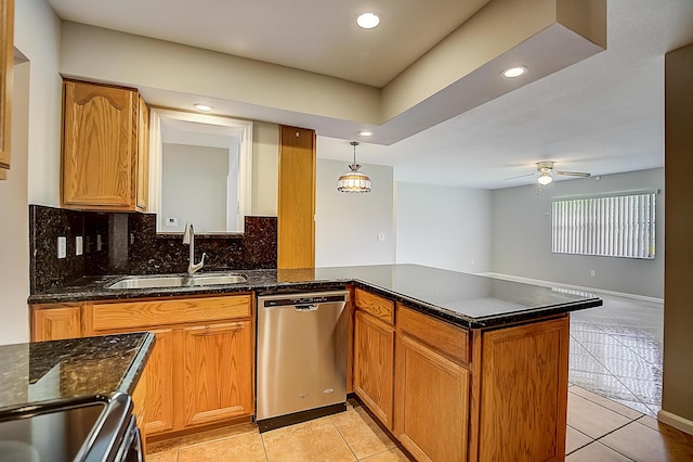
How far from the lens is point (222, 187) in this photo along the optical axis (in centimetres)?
273

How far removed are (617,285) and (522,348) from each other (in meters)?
6.81

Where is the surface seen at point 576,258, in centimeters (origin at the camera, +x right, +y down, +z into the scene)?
(507, 61, 721)

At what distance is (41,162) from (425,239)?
7542mm

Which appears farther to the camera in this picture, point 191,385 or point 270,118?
point 270,118

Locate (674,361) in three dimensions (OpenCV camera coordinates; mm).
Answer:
(2152, 857, 2150)

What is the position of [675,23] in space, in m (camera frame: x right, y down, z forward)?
(1.92, -1.21, 1.91)

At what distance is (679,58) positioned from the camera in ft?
7.16

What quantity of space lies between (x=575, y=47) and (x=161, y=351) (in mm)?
2698

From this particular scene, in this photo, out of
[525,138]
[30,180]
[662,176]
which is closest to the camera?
[30,180]

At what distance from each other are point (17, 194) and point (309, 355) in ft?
5.81

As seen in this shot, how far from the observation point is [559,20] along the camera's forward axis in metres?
1.43

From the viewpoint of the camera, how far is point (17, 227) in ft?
5.11

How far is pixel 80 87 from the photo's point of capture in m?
2.03

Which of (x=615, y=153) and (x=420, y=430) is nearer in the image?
(x=420, y=430)

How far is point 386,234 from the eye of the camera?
19.5 ft

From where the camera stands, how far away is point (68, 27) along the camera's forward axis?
1.95 metres

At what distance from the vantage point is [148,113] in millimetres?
2400

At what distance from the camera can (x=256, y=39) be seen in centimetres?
208

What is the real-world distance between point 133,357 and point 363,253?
4885mm

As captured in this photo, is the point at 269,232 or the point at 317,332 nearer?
the point at 317,332

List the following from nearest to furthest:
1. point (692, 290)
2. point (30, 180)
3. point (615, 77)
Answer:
point (30, 180)
point (692, 290)
point (615, 77)

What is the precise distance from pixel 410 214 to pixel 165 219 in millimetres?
6384
